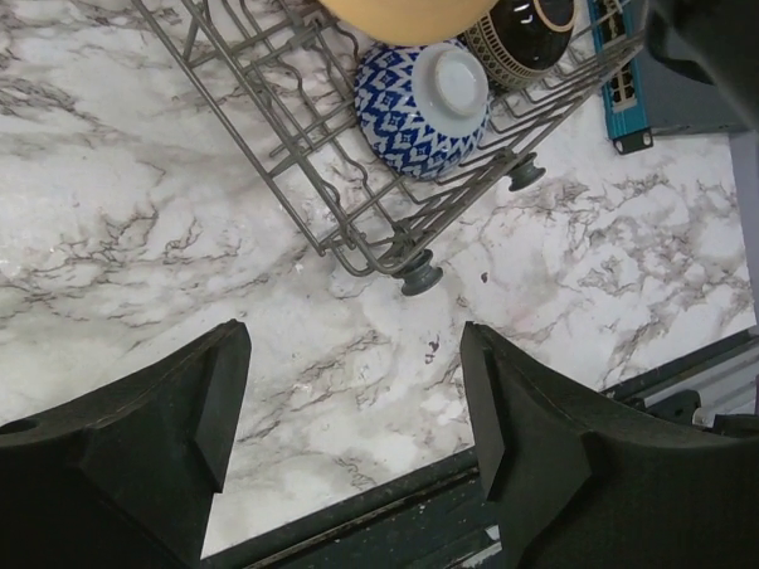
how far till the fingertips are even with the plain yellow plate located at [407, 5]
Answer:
I'd say 20.8 cm.
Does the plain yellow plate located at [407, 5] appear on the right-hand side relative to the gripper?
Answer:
yep
